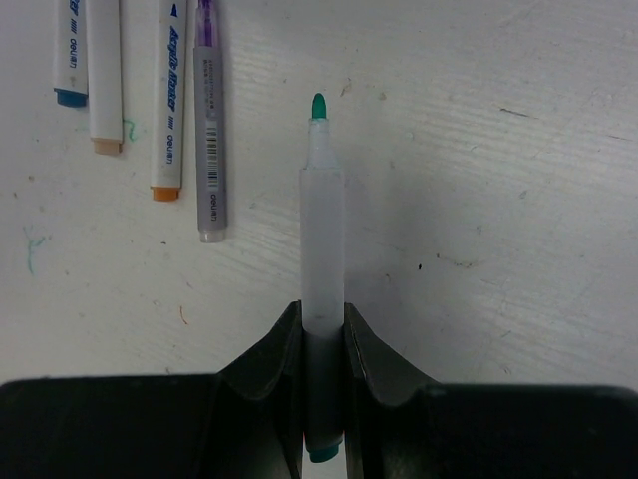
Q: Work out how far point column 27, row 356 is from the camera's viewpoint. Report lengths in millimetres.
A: about 224 mm
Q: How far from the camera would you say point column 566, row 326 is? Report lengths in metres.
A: about 0.147 m
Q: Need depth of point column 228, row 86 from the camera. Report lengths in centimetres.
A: about 16.5 cm
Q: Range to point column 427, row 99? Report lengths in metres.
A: about 0.147 m
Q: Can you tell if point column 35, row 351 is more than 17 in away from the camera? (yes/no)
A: no
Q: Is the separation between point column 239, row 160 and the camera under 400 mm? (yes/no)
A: yes
